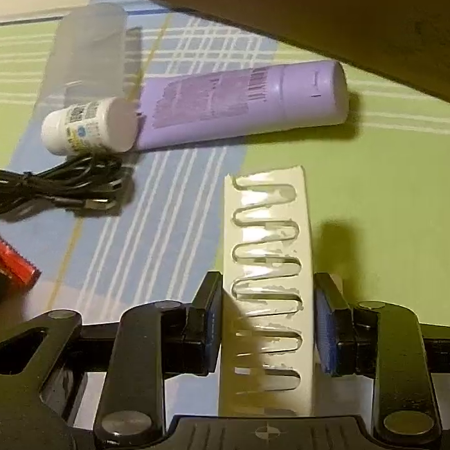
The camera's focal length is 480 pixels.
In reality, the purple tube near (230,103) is 3.0 cm wide.
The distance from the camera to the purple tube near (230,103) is 21.2 cm.
